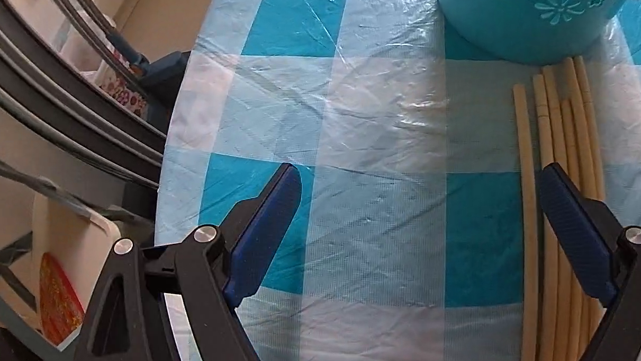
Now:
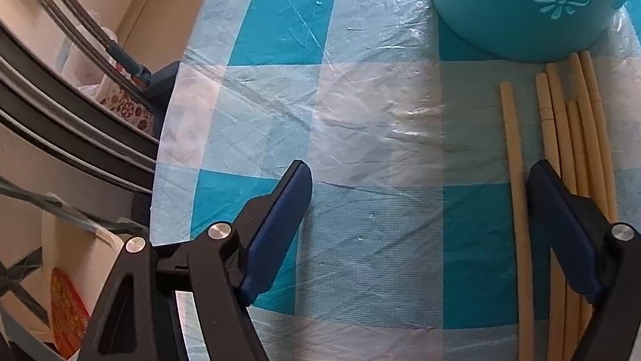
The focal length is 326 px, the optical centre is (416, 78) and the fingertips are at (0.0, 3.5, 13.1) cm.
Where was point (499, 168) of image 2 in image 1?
[497, 159]
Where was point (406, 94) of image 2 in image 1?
[414, 88]
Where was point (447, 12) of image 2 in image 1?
[453, 15]
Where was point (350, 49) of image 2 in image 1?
[361, 45]
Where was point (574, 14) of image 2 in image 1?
[570, 21]
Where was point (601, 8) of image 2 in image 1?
[595, 17]
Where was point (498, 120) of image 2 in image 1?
[497, 115]
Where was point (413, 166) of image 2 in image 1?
[418, 153]
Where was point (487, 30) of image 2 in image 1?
[490, 33]
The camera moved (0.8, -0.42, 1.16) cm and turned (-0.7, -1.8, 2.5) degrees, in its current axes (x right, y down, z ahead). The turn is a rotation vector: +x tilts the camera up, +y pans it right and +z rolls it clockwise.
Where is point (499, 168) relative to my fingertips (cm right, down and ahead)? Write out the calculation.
Same point in image 1: (497, 159)
Lens distortion: too large to triangulate
Estimated depth ≈ 12.2 cm
Right of the camera ≈ 3.3 cm
Down from the camera ≈ 3.6 cm
Offset = (right, down, depth) − fingertips = (3.3, 3.6, 12.2) − (0.0, 3.5, 13.1) = (3.3, 0.1, -0.9) cm
If I closed now, would that point be between the fingertips? maybe
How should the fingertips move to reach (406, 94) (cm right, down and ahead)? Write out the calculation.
Same point in image 1: (414, 88)
Lens distortion: small
Corrected for the turn = (414, 88) rotated by (0.7, 1.8, -2.5) degrees = (425, 84)
Disparity in x = 425 − 406 = 19 px
Pixels from centre = 425 − 416 = 9 px
Depth = (focal length × move right − pixels from centre × move ahead) / disparity = (326 × 0.8 − 9 × 1.16) / 19 = (260.8 − 10.44) / 19 = 250.36 / 19 = 13.2 cm
Right of the camera = (x − centre x) × depth / focal length = (406 − 416) × 13.2 / 326 = -0.4 cm
Down from the camera = (y − centre y) × depth / focal length = (94 − 78) × 13.2 / 326 = 0.6 cm
Offset = (right, down, depth) − fingertips = (-0.4, 0.6, 13.2) − (0.0, 3.5, 13.1) = (-0.4, -2.9, 0.1) cm
If I closed now, would that point be between the fingertips? no
